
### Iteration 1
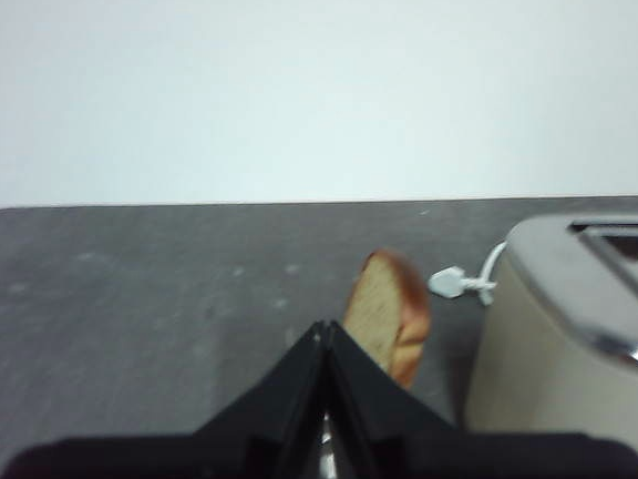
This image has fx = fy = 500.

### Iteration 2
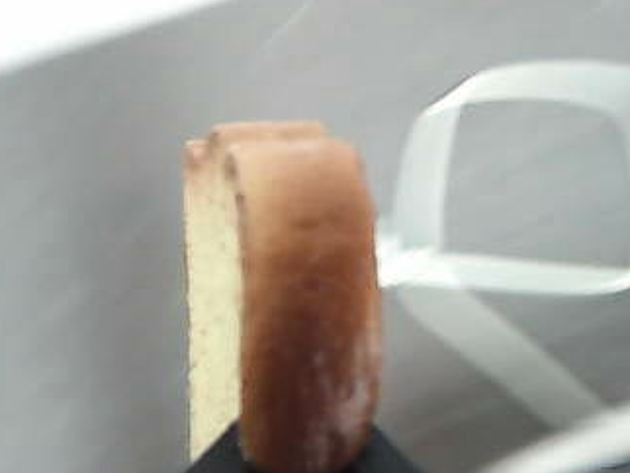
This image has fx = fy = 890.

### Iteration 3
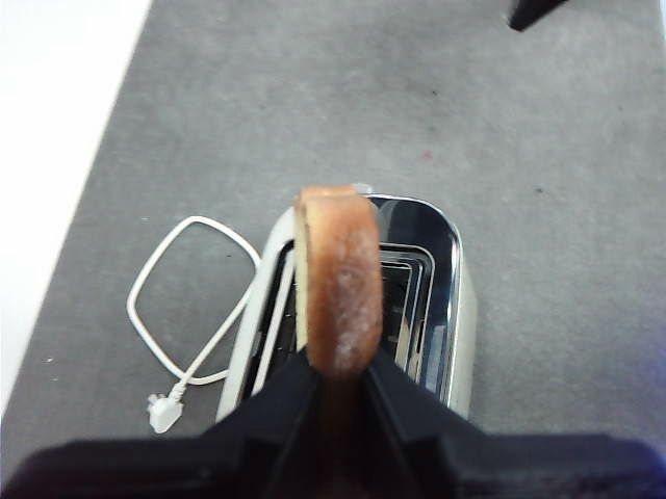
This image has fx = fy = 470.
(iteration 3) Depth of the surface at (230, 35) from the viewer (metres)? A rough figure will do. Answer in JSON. {"estimate_m": 0.75}
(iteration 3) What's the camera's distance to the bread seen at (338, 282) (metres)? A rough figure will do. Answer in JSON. {"estimate_m": 0.10}
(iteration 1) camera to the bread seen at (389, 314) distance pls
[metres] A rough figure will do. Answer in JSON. {"estimate_m": 0.35}
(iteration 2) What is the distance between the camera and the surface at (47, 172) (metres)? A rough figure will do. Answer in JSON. {"estimate_m": 0.62}
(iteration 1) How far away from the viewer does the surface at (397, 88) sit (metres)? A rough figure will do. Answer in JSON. {"estimate_m": 0.73}
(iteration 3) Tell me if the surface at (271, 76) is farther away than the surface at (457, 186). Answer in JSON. {"estimate": true}
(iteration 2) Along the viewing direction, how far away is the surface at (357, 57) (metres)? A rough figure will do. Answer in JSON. {"estimate_m": 0.67}
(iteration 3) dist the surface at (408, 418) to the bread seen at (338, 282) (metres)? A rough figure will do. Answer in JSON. {"estimate_m": 0.03}
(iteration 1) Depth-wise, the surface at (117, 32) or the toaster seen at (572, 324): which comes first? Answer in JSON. {"estimate": "toaster seen at (572, 324)"}
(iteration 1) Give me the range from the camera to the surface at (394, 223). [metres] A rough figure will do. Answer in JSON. {"estimate_m": 0.74}
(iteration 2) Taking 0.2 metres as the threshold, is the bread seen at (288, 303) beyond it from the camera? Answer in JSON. {"estimate": false}
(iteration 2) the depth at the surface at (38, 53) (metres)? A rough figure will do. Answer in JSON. {"estimate_m": 0.67}
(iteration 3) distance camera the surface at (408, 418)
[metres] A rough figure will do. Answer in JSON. {"estimate_m": 0.08}
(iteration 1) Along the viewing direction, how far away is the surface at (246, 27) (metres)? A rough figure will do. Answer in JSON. {"estimate_m": 0.67}
